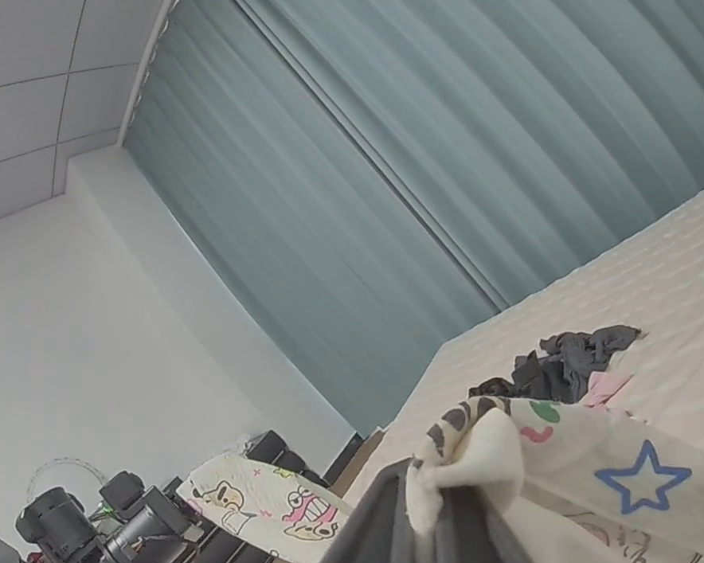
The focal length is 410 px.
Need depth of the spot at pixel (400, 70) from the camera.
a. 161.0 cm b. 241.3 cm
a

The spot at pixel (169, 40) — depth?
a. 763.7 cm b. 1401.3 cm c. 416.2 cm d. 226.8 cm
d

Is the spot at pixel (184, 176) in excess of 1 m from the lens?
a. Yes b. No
a

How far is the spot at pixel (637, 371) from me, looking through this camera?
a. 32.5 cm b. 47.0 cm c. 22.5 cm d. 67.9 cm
d

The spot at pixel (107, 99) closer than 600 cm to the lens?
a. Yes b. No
a

